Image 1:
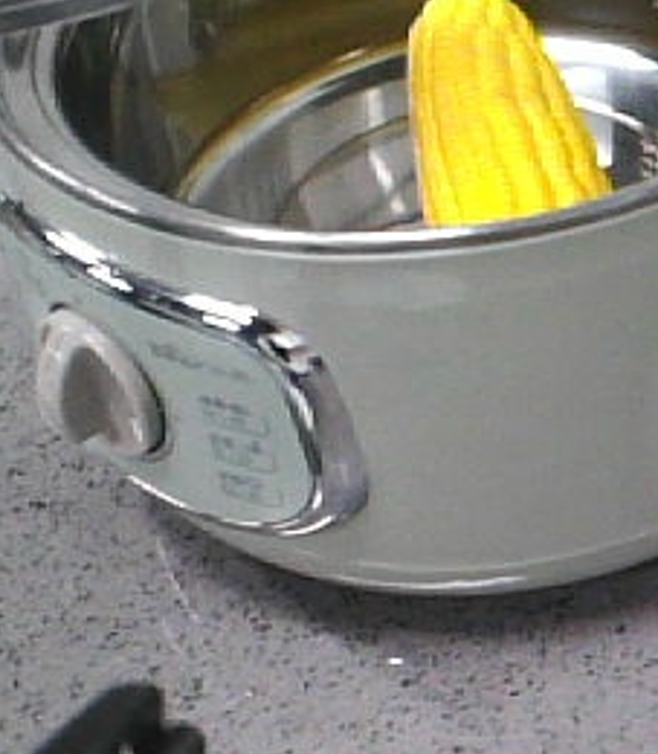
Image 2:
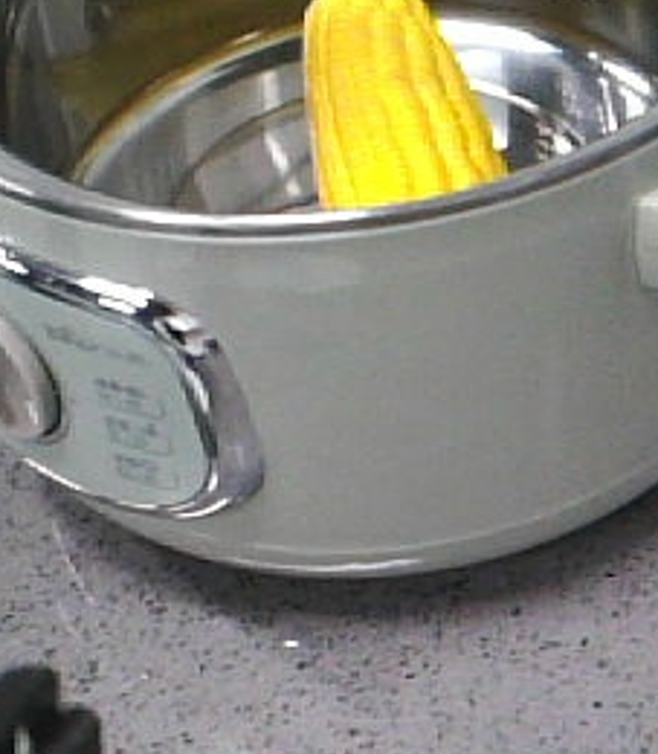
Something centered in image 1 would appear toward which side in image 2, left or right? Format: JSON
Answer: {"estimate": "left"}
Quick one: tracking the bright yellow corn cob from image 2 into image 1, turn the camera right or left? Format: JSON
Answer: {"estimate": "right"}
